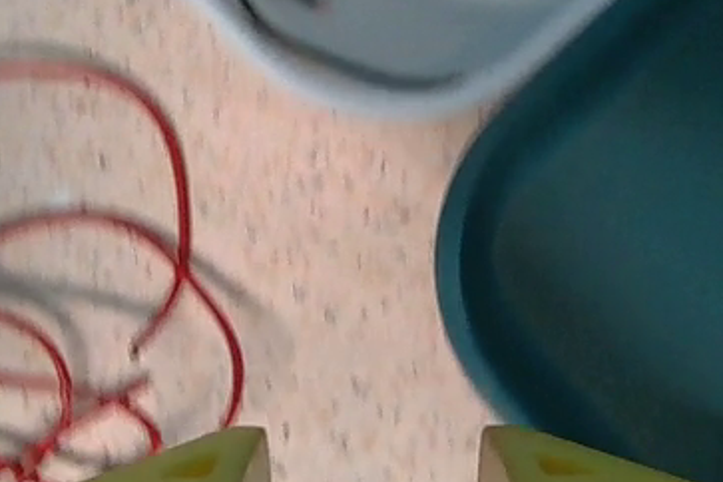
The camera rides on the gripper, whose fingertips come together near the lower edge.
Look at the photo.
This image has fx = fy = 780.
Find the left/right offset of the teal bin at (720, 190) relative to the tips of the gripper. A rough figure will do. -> right 11 centimeters
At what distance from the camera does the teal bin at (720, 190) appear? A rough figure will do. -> about 23 centimeters
